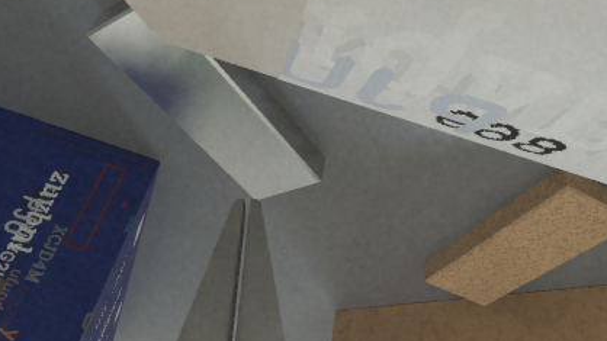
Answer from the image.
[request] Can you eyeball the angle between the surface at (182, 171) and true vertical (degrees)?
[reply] Around 90 degrees
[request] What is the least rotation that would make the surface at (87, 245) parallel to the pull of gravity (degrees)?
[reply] Around 0 degrees
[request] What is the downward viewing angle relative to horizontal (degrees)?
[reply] Around 39 degrees
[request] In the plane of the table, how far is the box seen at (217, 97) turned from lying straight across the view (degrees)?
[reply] Around 57 degrees
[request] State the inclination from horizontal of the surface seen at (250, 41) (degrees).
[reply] Around 23 degrees
